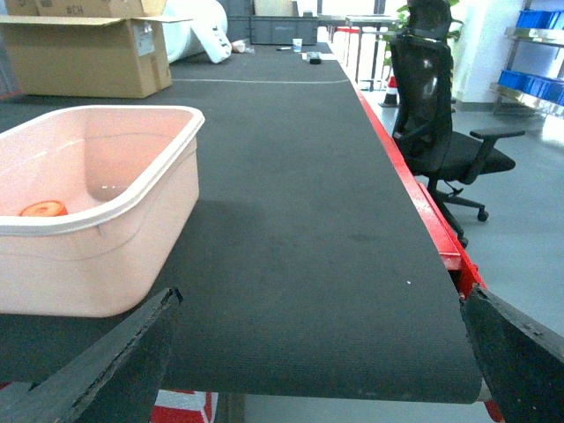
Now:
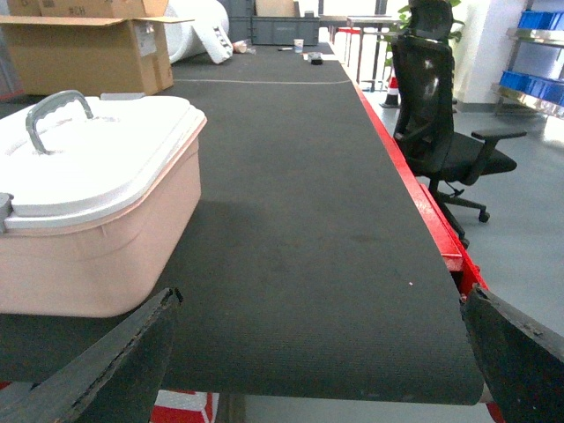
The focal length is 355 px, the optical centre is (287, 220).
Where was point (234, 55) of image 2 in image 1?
[233, 54]
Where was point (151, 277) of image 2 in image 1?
[148, 276]
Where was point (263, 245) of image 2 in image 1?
[262, 244]
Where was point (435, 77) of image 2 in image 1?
[434, 77]
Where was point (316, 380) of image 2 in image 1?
[315, 379]
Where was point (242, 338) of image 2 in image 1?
[240, 338]
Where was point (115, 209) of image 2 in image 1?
[112, 208]
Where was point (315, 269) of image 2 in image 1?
[314, 268]
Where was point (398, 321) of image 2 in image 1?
[397, 320]
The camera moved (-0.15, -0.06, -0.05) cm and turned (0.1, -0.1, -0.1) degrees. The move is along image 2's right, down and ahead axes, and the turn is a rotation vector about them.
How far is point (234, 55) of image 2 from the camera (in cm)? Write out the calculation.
In image 1: (233, 54)
Lens distortion: small
Without the rotation = (233, 54) rotated by (-0.1, 0.1, 0.1) degrees = (234, 55)
Shift in x = 234 − 234 = 0 px, too small to triangulate
Depth ≈ 228.7 cm
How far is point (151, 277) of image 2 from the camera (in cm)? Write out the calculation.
In image 1: (148, 276)
Lens distortion: small
Without the rotation = (148, 276) rotated by (-0.1, 0.1, 0.1) degrees = (149, 276)
Shift in x = 149 − 151 = -2 px, too small to triangulate
Depth ≈ 38.1 cm
